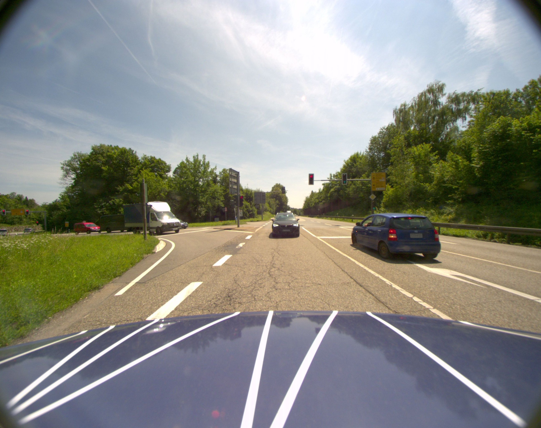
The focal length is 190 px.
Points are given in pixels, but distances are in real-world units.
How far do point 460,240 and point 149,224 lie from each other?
76.8 ft

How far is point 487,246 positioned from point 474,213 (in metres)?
6.62

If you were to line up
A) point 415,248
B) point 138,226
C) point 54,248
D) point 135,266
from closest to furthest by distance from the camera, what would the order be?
1. point 415,248
2. point 135,266
3. point 54,248
4. point 138,226

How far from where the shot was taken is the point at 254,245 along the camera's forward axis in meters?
9.92

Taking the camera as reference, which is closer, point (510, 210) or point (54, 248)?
point (54, 248)

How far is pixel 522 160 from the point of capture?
450 inches

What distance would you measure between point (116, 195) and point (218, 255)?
5846 cm

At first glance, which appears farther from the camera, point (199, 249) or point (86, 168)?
point (86, 168)

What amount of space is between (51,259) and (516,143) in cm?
2434

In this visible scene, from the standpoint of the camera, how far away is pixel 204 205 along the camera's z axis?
161ft

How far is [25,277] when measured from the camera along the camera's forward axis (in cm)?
582

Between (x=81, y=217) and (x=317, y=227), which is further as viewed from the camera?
(x=81, y=217)

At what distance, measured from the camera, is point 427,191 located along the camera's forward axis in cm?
1922

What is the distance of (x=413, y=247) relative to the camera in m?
5.60

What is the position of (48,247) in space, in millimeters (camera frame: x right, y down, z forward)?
(-9256, 1276, 7868)

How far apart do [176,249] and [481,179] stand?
2120 centimetres

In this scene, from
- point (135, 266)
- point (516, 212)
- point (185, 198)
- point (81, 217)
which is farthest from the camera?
point (81, 217)

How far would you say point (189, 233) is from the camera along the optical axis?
18.3m

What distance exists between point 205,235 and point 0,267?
10.4 m

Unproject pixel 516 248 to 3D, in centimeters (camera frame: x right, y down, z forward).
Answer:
(1071, 140, 830)

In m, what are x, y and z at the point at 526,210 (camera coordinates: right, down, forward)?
(14.50, -0.31, 10.80)

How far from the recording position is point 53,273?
20.1ft

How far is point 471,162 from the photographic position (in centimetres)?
1502
